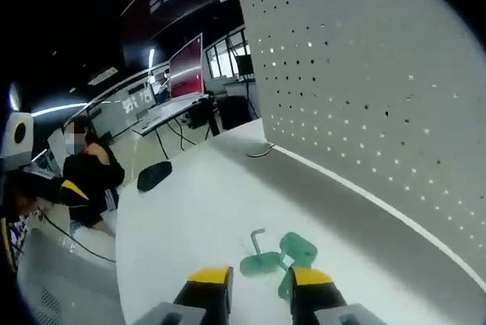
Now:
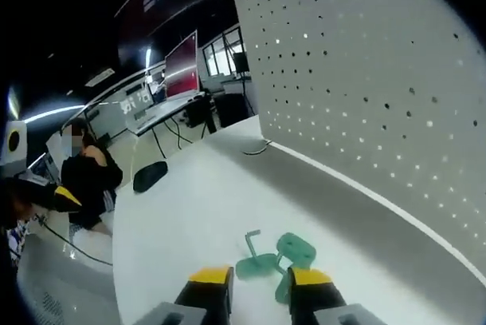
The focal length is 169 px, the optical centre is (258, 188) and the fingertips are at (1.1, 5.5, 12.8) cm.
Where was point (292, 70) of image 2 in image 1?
[296, 77]
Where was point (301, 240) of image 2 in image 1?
[303, 240]
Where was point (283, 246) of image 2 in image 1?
[286, 244]
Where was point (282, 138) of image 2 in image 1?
[285, 142]
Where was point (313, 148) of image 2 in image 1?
[315, 152]
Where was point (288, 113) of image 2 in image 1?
[292, 118]
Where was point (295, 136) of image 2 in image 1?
[297, 140]
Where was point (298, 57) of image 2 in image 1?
[302, 64]
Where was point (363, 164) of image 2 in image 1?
[363, 168]
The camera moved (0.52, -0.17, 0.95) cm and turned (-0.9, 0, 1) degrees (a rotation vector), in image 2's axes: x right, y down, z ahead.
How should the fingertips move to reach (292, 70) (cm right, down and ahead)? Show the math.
Same point in image 1: (296, 77)
Lens distortion: too large to triangulate
Depth by eye ≈ 19.3 cm
Right of the camera ≈ 4.9 cm
Down from the camera ≈ -16.7 cm
Offset = (right, down, depth) - fingertips = (4.9, -16.7, 19.3) - (1.1, 5.5, 12.8) = (3.8, -22.2, 6.5) cm
If I closed now, would that point be between the fingertips? no
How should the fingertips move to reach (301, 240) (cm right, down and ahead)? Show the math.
Same point in image 1: (303, 240)
Lens distortion: small
Without the rotation = (303, 240) rotated by (0.9, 0, -1) degrees = (304, 236)
Disparity in y = 236 - 240 = -4 px, too small to triangulate
Depth by eye ≈ 16.9 cm
Right of the camera ≈ 4.6 cm
Down from the camera ≈ 5.5 cm
Offset = (right, down, depth) - fingertips = (4.6, 5.5, 16.9) - (1.1, 5.5, 12.8) = (3.5, 0.0, 4.1) cm
If I closed now, would that point be between the fingertips? no
